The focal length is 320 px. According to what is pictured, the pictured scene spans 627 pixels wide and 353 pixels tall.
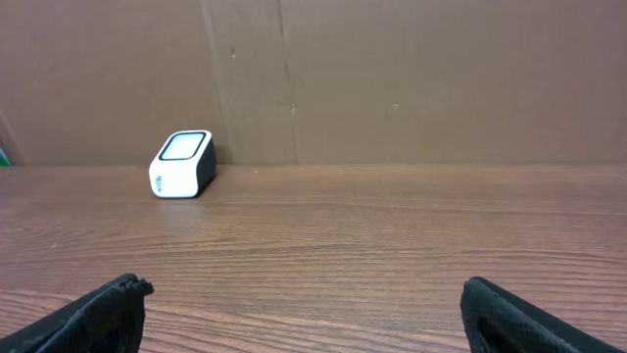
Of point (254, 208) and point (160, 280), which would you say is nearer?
point (160, 280)

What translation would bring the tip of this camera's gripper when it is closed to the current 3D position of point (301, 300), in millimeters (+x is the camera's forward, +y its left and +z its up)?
(234, 10, -95)

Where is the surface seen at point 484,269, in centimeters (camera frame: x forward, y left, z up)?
(34.5, -19.0, -10.3)

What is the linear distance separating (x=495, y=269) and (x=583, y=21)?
0.408m

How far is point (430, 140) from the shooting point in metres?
0.593

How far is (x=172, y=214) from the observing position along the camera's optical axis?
1.702 ft

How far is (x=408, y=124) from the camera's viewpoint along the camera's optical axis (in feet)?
1.930

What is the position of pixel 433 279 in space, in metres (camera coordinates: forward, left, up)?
(0.338, -0.131, -0.112)

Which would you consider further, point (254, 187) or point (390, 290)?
point (254, 187)

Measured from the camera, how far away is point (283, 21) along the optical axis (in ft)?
1.812

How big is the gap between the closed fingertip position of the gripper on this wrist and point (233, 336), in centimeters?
24.5

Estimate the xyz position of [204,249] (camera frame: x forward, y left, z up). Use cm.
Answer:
(42.4, 14.2, -10.0)

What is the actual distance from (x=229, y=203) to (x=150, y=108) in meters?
0.322

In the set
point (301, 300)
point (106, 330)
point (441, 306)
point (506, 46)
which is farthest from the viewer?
point (506, 46)

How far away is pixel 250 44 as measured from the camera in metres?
0.580

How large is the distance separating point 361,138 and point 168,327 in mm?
447

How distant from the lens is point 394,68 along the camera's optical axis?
0.550m

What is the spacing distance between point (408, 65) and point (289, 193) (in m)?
0.300

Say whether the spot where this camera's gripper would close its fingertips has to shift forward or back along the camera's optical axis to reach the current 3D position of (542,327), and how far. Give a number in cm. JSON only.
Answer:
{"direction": "back", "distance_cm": 3.0}

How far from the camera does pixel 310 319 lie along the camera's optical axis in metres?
0.308

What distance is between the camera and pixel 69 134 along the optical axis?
30.42 inches

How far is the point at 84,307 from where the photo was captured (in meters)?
0.071

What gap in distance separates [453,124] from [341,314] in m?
0.415

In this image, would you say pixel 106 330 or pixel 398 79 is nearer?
pixel 106 330

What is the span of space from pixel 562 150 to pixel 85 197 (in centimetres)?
88.6

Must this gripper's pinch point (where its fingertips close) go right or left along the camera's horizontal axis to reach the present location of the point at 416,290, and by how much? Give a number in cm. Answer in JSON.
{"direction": "right", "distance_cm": 11.0}

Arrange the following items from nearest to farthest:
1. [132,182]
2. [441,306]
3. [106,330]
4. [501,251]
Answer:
[106,330] → [441,306] → [501,251] → [132,182]
